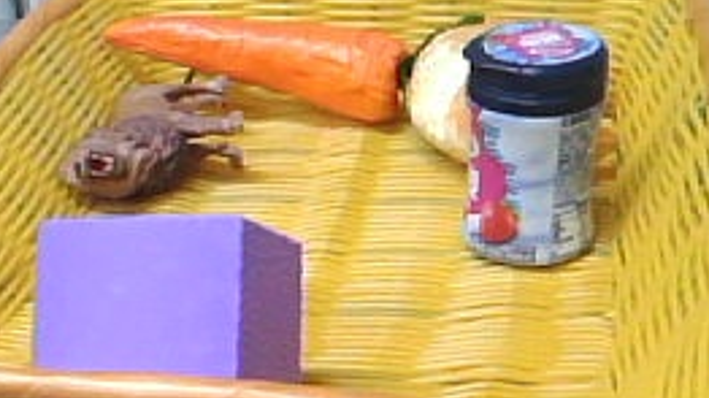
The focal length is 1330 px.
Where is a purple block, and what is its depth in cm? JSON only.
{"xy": [161, 299], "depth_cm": 34.7}
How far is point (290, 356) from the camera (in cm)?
38.0
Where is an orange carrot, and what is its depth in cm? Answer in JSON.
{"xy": [255, 63], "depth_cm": 60.4}
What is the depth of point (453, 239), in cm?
51.7
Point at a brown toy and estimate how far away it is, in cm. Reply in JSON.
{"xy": [144, 142], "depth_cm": 54.9}
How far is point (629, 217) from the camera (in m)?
0.495
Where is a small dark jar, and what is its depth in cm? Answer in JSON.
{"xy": [534, 142], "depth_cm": 46.3}
